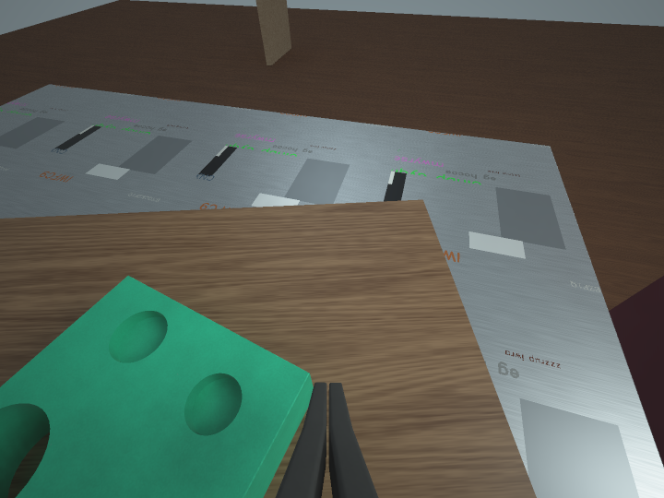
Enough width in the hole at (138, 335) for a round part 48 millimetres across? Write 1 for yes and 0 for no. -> 0
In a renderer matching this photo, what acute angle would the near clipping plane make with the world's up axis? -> 50°.
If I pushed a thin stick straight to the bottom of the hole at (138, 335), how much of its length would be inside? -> 8 millimetres.
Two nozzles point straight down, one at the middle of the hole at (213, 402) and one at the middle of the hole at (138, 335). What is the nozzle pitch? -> 58 millimetres.
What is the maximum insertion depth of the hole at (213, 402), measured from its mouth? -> 8 millimetres.
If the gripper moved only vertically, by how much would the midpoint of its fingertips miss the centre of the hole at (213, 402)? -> 53 millimetres.
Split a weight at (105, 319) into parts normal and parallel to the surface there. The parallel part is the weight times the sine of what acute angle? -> 0°.
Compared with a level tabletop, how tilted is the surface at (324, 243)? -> 0°.
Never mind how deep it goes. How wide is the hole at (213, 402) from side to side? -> 25 millimetres.
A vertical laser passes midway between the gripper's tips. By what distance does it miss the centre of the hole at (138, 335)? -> 107 millimetres.
